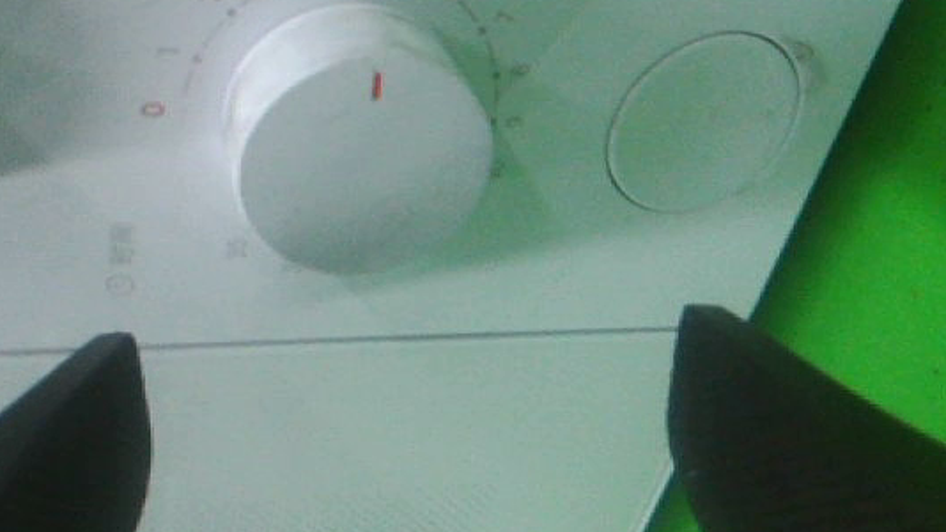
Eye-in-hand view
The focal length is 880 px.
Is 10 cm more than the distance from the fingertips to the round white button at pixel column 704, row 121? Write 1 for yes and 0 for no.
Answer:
1
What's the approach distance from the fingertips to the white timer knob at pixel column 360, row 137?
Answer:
0.4 in ahead.
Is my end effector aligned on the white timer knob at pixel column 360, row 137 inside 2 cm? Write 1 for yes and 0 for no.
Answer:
0
